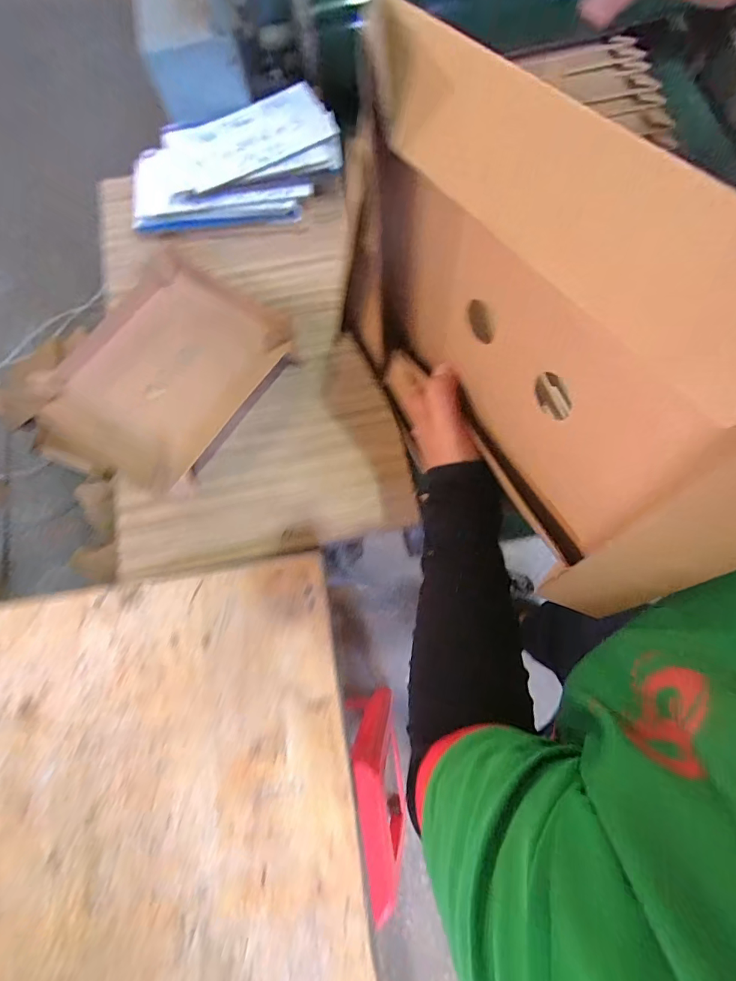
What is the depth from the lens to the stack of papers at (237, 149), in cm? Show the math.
Edges: (132, 208), (340, 137)
Real size parallel to the image plane: about 35.1 cm
Apparent size = sqrt((340 - 132)^2 + (208 - 137)^2) = 220 px
Focal length: about 420 px
Distance = focal length * real size / apparent size = 420 * 35.1 / 220 = 67.0 cm
